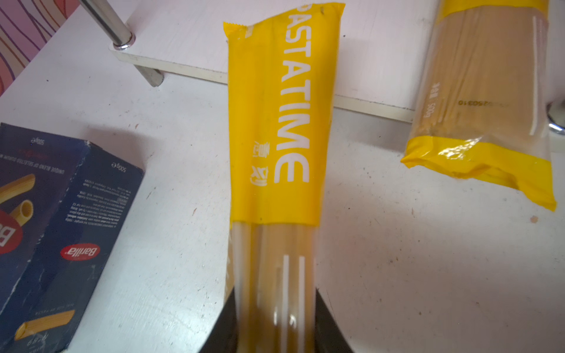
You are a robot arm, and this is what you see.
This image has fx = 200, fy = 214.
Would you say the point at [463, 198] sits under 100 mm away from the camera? No
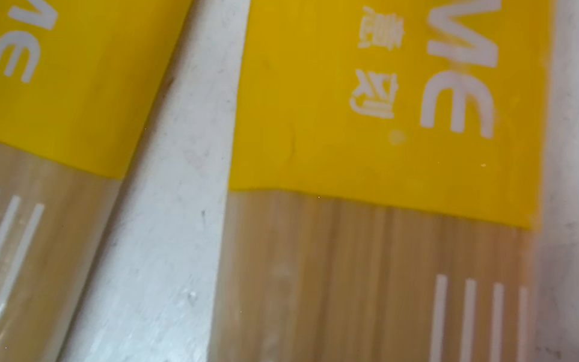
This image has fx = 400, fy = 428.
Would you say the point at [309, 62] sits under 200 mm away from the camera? Yes
